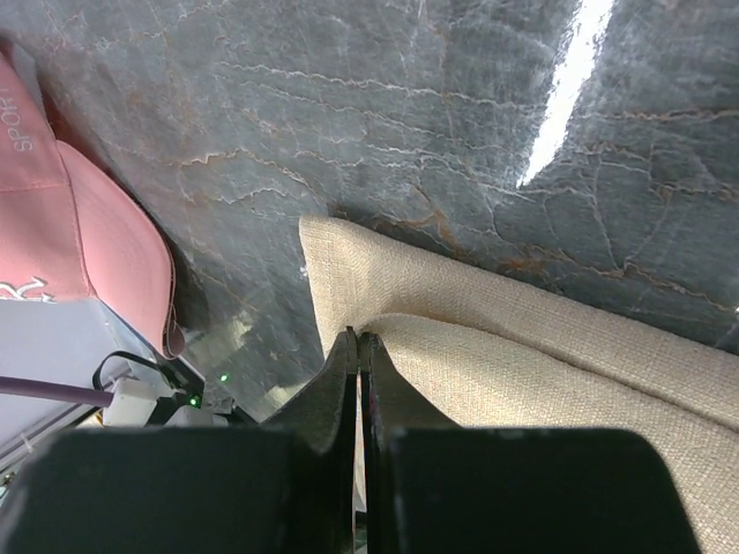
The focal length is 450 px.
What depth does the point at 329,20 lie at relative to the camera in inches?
4.98

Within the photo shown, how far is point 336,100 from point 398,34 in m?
0.032

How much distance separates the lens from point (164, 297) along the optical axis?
308mm

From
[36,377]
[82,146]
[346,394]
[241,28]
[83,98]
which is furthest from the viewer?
[36,377]

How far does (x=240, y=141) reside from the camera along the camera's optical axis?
18.8 cm

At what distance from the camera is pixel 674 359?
0.106 meters

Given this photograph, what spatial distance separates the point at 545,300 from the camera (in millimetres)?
124

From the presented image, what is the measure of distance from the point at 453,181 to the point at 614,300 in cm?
5.3

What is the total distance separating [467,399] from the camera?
14.7cm

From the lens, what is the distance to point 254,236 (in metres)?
0.226

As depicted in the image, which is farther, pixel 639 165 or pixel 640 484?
pixel 639 165

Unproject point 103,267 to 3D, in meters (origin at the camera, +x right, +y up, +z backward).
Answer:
(-0.190, 0.008, -0.323)

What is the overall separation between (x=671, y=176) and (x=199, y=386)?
0.478m

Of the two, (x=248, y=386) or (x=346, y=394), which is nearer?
(x=346, y=394)

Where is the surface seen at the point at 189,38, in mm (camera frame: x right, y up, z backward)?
(-69, 93, -174)

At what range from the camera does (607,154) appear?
0.097m

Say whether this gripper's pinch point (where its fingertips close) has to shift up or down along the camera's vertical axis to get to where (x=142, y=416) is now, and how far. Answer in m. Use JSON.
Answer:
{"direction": "down", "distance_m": 0.044}

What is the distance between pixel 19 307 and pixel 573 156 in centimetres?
72.4

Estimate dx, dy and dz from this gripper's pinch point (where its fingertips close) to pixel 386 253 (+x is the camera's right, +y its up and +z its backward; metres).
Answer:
(0.008, 0.029, -0.002)

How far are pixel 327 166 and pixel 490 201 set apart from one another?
0.063 m

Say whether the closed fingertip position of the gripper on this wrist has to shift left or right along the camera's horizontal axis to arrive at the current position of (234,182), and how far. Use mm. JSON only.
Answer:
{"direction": "left", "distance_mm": 60}

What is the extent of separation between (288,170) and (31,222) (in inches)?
9.37

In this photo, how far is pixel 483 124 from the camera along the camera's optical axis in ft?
0.370

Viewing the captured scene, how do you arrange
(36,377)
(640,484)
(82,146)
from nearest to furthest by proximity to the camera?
(640,484)
(82,146)
(36,377)

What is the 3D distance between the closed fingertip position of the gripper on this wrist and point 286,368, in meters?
0.158

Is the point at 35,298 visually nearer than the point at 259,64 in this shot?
No

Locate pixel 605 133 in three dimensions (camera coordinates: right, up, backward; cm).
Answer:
(5.1, 3.1, -9.5)
